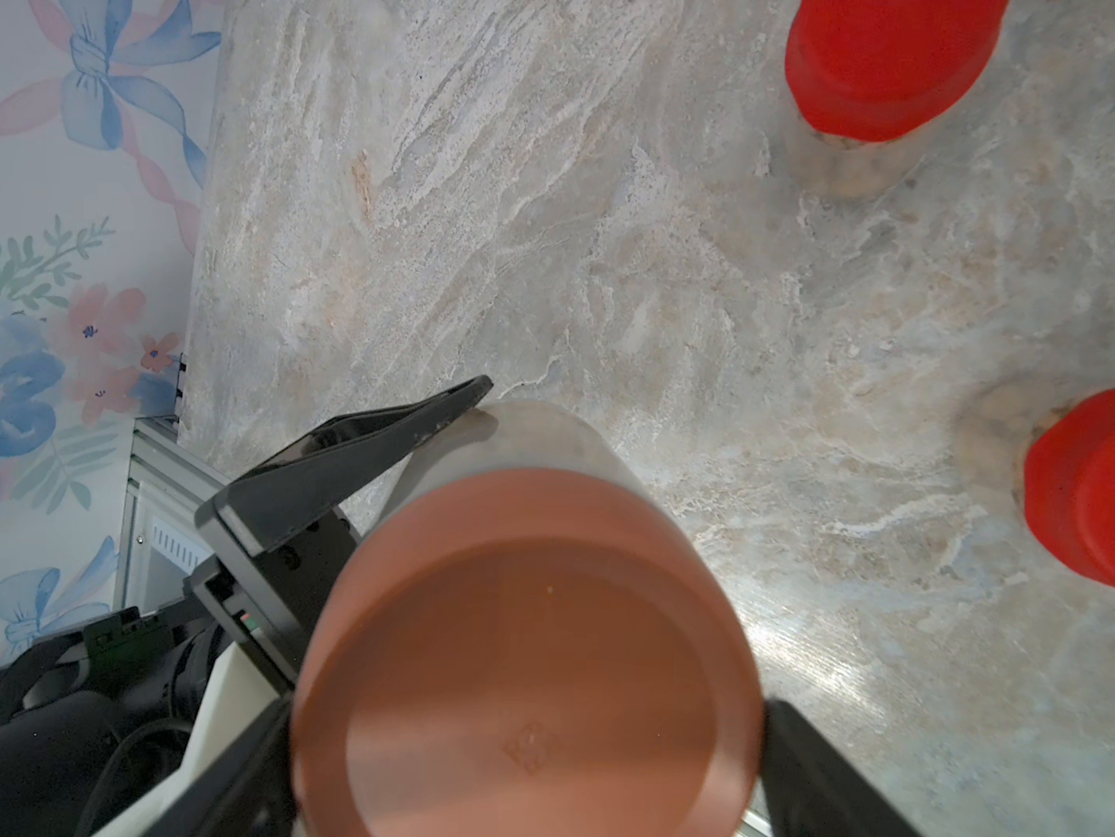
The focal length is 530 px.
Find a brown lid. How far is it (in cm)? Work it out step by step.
Location: (529, 715)
Endpoints: (300, 683), (758, 683)
Apparent size = 758 - 300 = 458 px
Real size: about 7.3 cm
Depth = focal length * real size / apparent size = 530 * 7.3 / 458 = 8.4 cm
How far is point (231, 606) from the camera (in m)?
0.158
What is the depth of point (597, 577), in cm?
8.2
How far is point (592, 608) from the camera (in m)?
0.083
